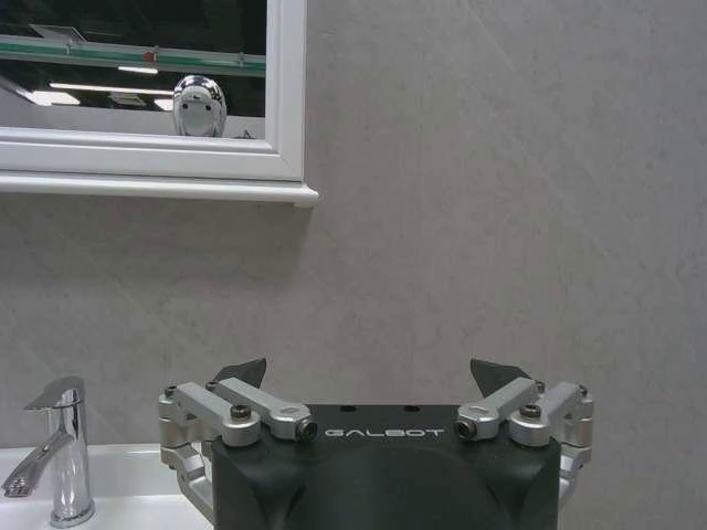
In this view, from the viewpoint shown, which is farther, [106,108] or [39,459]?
[106,108]

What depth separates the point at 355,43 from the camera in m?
0.621

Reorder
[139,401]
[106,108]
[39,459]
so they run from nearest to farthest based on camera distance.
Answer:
[39,459] < [106,108] < [139,401]

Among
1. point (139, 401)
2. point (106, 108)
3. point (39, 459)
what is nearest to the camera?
point (39, 459)

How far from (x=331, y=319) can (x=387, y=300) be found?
0.089 metres

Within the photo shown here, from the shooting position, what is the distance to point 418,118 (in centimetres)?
64.2

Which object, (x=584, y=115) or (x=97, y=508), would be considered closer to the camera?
(x=97, y=508)

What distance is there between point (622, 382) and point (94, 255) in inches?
33.65

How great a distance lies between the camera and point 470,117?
65.1 cm

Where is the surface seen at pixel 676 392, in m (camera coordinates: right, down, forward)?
(0.562, 0.215, 0.729)

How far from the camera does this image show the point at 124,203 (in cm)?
60.2

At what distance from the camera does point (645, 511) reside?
739 millimetres

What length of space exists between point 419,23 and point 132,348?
2.084ft

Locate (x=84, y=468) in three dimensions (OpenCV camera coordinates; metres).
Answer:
(-0.348, 0.266, 0.559)

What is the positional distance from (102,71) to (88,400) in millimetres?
454

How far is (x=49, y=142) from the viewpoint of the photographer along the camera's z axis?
0.484 metres

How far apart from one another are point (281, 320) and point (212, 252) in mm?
142

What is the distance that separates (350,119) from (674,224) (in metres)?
0.561

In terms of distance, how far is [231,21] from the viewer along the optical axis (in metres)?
0.543

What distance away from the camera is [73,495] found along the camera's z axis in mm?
552

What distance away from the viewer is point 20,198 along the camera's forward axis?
586mm

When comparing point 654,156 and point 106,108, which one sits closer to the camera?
point 106,108

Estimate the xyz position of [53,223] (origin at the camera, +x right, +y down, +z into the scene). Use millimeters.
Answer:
(-412, -61, 593)
